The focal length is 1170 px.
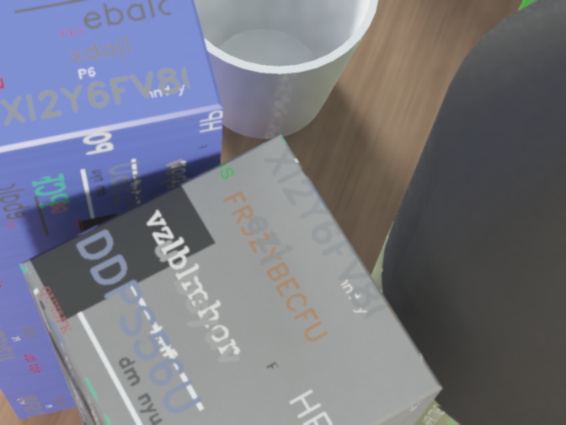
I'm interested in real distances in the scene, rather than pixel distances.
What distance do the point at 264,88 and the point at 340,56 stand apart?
32 millimetres

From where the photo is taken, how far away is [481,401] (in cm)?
27.7

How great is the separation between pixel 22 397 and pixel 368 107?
0.19 metres

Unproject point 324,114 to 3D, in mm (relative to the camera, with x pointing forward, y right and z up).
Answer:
(504, 18, 42)

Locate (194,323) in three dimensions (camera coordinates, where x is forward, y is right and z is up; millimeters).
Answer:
(252, -19, -24)

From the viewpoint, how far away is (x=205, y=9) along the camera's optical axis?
481 millimetres

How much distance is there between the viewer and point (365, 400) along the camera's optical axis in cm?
24.8

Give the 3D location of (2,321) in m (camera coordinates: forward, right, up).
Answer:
(0.340, -0.081, -0.032)

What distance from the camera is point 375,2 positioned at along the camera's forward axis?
438mm

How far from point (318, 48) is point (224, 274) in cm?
26.3

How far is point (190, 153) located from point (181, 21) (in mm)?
30

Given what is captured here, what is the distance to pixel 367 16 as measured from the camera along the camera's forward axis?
435 millimetres

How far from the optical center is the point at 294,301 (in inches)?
10.07

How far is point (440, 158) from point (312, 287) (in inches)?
1.66

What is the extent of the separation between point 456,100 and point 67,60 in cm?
8.4

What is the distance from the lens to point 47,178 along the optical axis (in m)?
0.26

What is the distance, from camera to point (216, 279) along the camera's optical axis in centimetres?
25.6

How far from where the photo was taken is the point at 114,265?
25.6cm
